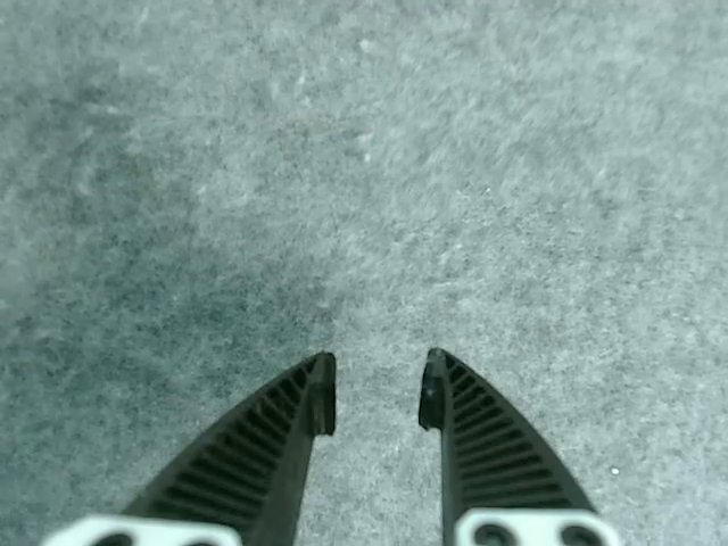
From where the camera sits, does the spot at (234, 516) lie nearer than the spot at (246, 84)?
yes
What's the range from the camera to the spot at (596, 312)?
17 cm
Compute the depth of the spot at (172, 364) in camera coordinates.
17 cm
